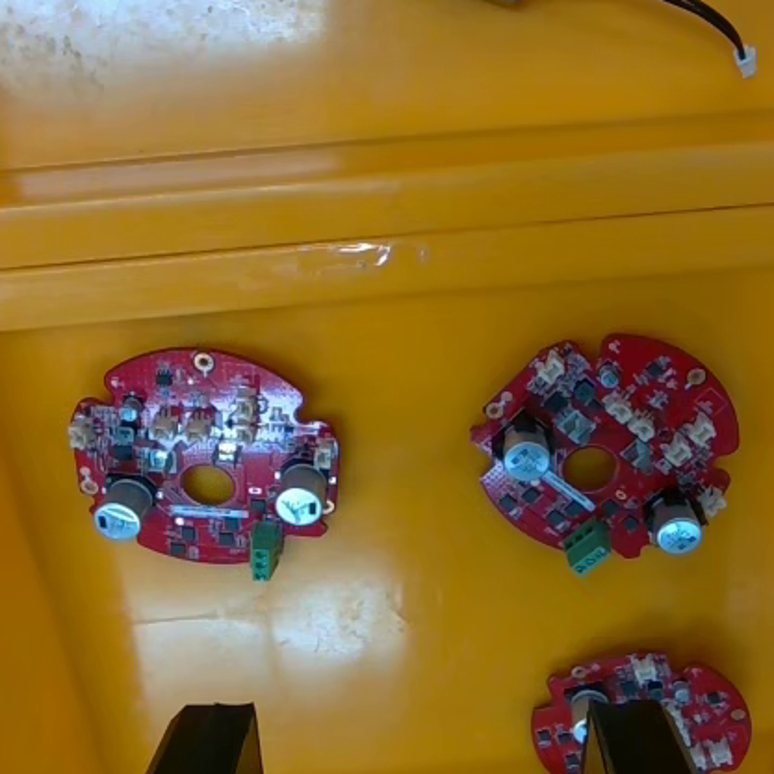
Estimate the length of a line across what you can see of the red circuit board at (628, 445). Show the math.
True span ≈ 8.3 cm
Opposite edges: (484, 424), (715, 458)
Apparent span = √((715 - 484)² + (458 - 424)²) = 233 px
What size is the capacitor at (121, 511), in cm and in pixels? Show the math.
True span ≈ 2.2 cm
Opposite edges: (108, 538), (138, 478)
Apparent span = √((138 - 108)² + (538 - 478)²) = 67 px
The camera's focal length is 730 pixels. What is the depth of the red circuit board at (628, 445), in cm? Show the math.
Distance = focal length · true span / apparent span = 730 · 8.3 / 233 = 26.0 cm
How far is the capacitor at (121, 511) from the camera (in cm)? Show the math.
Distance = focal length · true span / apparent span = 730 · 2.2 / 67 = 24.0 cm
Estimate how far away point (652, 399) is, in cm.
25.0
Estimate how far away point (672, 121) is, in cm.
22.5
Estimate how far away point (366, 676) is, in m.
0.303
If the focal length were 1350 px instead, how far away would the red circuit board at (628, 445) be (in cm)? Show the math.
Distance = focal length · true span / apparent span = 1350 · 8.3 / 233 = 48.1 cm
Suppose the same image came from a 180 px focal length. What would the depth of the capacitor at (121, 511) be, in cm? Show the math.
Distance = focal length · true span / apparent span = 180 · 2.2 / 67 = 5.9 cm
